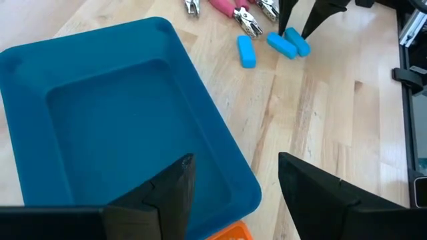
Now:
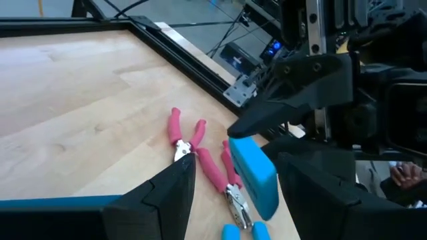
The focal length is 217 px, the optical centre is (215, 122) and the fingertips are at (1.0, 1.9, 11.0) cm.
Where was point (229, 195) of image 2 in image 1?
[238, 17]
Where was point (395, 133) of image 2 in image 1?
out of view
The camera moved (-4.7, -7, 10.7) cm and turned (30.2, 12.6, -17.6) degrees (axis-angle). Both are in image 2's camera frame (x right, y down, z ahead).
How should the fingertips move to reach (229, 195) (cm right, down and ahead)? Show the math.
In image 1: (238, 17)
Lens distortion: small
Corrected for the turn = (238, 17) rotated by (-30.2, -12.6, 17.6) degrees = (201, 141)
Disparity in y = 141 − 195 = -54 px
Pixels from centre = 141 − 122 = 19 px
Depth = (focal length × move down − pixels from centre × move ahead) ÷ disparity = (217 × (-7) − 19 × 10.7) ÷ (-54) = (-1519 − 203.3) ÷ (-54) = -1722.3 ÷ (-54) = 31.9 cm
Right of the camera = (x − centre x) × depth ÷ focal length = (229 − 215) × 31.9 ÷ 217 = 2.1 cm
Down from the camera = (y − centre y) × depth ÷ focal length = (195 − 122) × 31.9 ÷ 217 = 10.7 cm
Offset = (right, down, depth) − fingertips = (2.1, 10.7, 31.9) − (1.0, 1.9, 11.0) = (1.1, 8.8, 20.9) cm
Between the fingers? no
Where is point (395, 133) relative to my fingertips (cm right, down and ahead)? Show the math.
In image 1: out of view, so can't triangulate
Depth ≈ 13.7 cm
Right of the camera ≈ 11.6 cm
Down from the camera ≈ 0.7 cm
Offset = (right, down, depth) − fingertips = (11.6, 0.7, 13.7) − (1.0, 1.9, 11.0) = (10.6, -1.2, 2.7) cm
Between the fingers? no
